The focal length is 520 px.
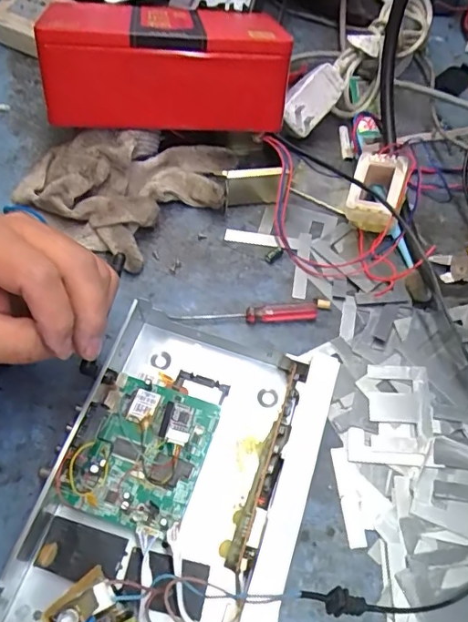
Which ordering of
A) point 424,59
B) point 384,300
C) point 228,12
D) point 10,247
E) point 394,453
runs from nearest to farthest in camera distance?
point 10,247 → point 394,453 → point 384,300 → point 228,12 → point 424,59

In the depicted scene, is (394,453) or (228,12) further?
(228,12)

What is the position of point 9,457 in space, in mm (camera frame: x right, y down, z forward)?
(-155, 102, 358)

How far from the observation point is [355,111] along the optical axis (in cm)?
51.6

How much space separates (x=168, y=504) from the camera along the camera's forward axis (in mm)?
332

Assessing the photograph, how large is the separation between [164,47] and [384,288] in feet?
0.854

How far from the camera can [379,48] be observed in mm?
491

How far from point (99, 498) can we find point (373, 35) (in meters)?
0.475

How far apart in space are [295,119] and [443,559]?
38.1cm

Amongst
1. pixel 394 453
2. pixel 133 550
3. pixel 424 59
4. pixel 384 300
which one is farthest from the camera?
pixel 424 59

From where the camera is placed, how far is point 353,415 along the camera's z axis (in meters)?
0.386

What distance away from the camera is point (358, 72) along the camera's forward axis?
0.565 m

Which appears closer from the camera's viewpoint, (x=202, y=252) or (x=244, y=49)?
(x=244, y=49)

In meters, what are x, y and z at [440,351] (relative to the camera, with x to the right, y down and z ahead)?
(0.163, 0.032, 0.409)

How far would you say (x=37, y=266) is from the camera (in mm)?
264

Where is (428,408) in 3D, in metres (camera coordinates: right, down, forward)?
(0.144, 0.072, 0.382)

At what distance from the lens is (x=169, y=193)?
452mm

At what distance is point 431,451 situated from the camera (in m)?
0.368

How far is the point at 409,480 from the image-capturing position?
361 mm

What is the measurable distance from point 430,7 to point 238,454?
1.612 feet

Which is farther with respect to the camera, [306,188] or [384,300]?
[306,188]

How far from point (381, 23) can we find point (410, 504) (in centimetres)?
45.3

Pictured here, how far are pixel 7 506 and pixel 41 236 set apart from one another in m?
0.187
